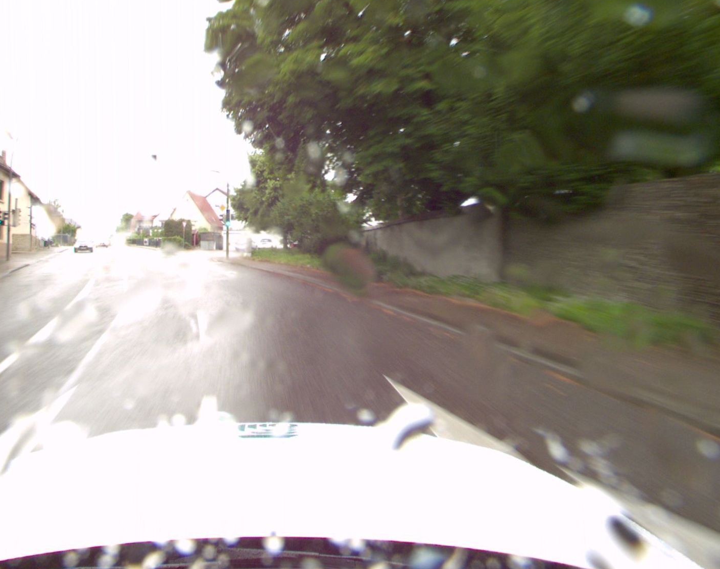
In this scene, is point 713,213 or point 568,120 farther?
point 568,120

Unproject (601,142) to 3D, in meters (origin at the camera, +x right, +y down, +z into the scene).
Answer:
(3.95, -2.43, 9.35)

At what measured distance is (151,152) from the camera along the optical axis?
94.1 feet

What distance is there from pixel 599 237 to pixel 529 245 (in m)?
2.18

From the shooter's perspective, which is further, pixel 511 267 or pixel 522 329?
pixel 511 267

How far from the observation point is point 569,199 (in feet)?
33.4

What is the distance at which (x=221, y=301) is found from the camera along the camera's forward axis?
1129 cm

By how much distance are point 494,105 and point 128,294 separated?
9567 millimetres

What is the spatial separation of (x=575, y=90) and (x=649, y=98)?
154 centimetres

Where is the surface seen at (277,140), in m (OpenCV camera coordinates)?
(-3.60, -6.07, 20.52)

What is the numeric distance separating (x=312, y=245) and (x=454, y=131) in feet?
54.1

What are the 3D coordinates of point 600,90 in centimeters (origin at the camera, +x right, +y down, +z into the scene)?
(393, -330, 925)

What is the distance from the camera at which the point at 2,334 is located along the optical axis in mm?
7083

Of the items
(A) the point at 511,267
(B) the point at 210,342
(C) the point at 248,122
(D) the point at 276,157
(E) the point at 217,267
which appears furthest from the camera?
(E) the point at 217,267

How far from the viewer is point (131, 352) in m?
6.18

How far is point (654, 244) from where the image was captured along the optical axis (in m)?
8.91

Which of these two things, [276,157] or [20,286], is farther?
[276,157]

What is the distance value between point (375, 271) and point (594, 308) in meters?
8.42

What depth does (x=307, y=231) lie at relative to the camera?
26671mm

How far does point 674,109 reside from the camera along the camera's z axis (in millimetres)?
9099

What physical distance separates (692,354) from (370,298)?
19.6 feet

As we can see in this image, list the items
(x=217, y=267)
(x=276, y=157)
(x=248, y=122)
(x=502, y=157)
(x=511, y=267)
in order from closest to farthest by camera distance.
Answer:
(x=502, y=157), (x=511, y=267), (x=248, y=122), (x=276, y=157), (x=217, y=267)

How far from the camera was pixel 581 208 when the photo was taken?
34.6 ft
